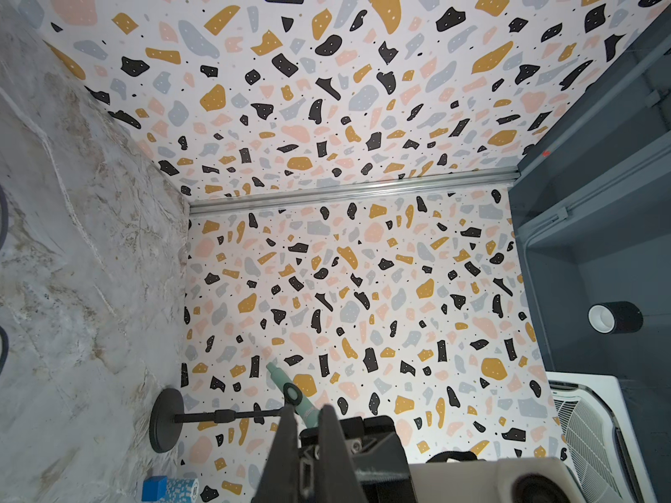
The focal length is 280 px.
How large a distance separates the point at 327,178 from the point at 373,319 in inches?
15.27

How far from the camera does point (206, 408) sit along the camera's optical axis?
0.682 m

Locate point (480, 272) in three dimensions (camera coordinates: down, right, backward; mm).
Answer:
(57, 406, -851)

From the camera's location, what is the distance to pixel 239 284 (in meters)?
0.772

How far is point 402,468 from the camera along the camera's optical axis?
5.71 inches

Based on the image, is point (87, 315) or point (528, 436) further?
point (528, 436)

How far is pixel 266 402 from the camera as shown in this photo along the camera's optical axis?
0.704m

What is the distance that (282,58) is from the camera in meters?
0.471

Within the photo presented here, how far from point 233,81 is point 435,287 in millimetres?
683

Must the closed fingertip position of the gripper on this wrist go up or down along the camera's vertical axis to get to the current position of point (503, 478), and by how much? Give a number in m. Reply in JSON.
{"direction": "down", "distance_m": 0.049}

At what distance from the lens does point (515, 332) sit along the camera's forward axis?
82.0 centimetres

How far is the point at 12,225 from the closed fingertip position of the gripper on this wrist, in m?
0.423

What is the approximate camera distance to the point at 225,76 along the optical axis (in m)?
0.479

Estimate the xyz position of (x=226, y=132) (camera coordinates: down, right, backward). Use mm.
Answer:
(-238, -235, -590)

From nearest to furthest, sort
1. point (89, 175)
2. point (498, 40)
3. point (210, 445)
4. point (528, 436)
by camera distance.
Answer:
point (89, 175), point (498, 40), point (210, 445), point (528, 436)

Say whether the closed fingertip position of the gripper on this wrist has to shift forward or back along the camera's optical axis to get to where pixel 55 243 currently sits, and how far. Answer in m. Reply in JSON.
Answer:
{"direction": "forward", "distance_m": 0.247}

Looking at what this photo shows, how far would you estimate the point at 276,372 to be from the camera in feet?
2.108

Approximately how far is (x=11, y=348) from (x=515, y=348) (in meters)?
1.007

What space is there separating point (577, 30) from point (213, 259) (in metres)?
0.870

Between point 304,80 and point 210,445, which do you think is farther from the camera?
point 210,445

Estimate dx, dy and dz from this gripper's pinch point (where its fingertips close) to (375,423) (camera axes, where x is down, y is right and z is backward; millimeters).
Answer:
(44, 34, -78)

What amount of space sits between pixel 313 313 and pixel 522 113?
65.6 cm

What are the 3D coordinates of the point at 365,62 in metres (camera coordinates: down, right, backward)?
(-0.305, 0.048, -0.506)

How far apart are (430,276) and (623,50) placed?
0.537 metres

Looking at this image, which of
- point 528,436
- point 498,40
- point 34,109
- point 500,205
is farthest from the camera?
point 500,205

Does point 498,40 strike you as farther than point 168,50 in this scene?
Yes

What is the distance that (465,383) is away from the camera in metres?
0.773
